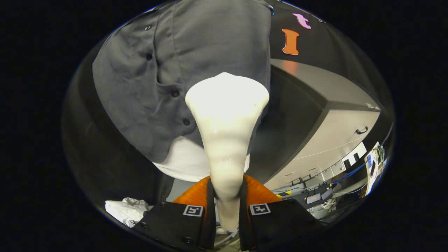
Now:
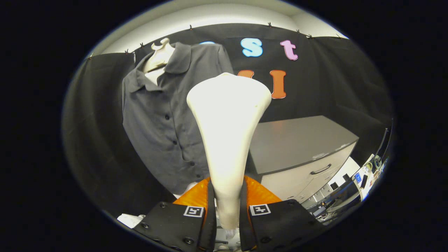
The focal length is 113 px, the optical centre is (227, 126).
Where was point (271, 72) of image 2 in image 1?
[283, 29]
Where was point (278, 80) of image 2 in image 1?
[291, 39]
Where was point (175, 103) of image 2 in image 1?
[176, 11]
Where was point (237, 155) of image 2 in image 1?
moved
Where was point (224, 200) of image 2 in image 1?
moved
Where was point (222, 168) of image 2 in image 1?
moved
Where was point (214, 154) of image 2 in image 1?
moved
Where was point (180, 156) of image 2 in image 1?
[161, 77]
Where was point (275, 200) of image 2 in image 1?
on the gripper
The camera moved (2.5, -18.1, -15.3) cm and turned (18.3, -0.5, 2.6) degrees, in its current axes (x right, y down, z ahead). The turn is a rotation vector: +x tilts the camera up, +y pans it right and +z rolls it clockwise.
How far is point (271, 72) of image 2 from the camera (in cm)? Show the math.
Match in image 1: (283, 29)
Lens distortion: too large to triangulate
Estimated depth: about 86.3 cm
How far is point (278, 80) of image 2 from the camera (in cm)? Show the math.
Match in image 1: (291, 39)
Lens distortion: too large to triangulate
Estimated depth: about 89.8 cm
